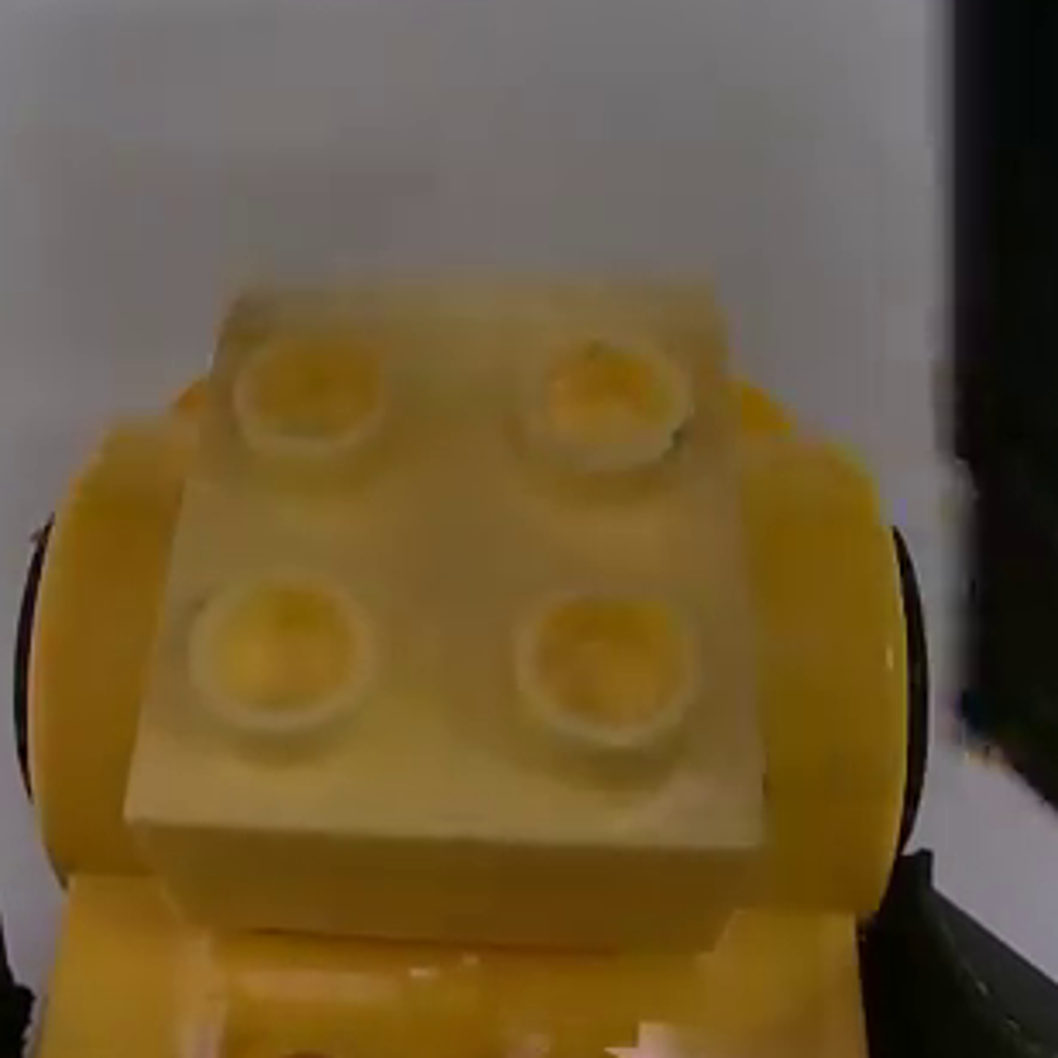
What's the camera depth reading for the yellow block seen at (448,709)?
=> Depth: 3.0 inches.
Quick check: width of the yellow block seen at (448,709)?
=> Around 1.4 inches across.
